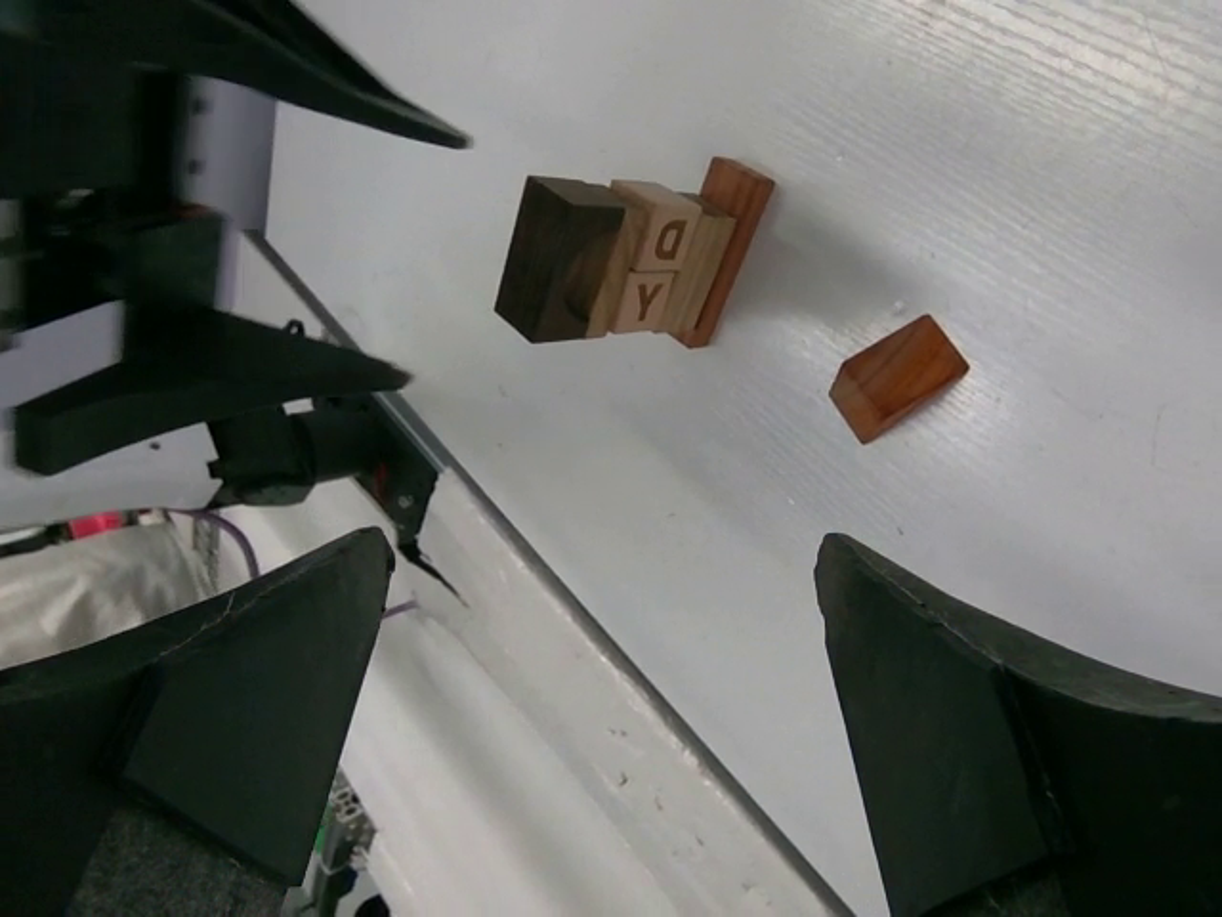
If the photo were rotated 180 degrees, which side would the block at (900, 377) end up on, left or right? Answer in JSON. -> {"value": "left"}
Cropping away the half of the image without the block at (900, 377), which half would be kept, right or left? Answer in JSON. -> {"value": "right"}
